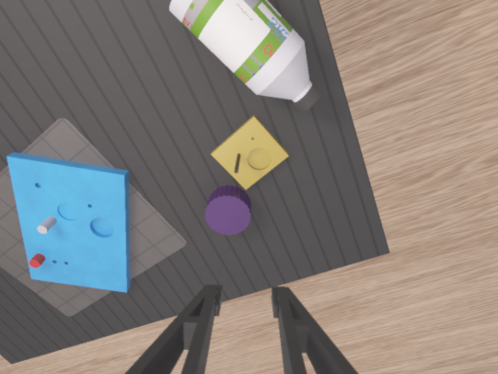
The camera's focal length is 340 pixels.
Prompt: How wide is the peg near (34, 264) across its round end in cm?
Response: 1.6

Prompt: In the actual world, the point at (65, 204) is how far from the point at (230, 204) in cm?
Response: 22.7

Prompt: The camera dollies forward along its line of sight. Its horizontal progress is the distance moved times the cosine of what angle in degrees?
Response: 64

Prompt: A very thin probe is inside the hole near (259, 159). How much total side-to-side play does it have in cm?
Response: 3.0

